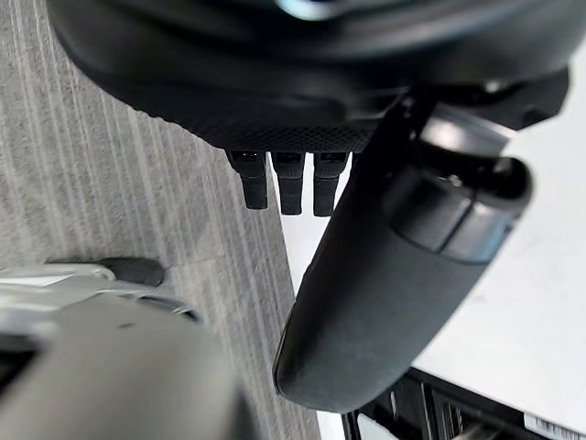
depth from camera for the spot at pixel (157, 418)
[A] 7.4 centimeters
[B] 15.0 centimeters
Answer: B
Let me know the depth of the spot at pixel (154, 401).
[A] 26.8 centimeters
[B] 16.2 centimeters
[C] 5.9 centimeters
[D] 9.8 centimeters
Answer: B
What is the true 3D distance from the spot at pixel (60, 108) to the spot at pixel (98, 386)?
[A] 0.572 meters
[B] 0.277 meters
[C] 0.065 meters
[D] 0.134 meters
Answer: A
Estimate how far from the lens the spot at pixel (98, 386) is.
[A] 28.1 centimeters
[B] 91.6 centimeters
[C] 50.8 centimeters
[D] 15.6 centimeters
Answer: D
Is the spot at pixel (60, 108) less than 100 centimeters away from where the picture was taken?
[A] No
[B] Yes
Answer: B
